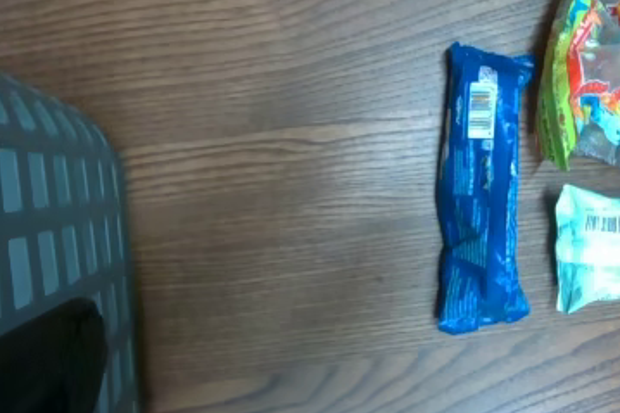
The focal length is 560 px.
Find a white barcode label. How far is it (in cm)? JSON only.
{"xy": [480, 90], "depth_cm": 36.3}
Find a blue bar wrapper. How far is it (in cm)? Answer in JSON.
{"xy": [484, 301], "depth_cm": 35.4}
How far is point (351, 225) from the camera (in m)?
0.38
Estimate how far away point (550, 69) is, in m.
0.36
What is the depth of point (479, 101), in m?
0.36
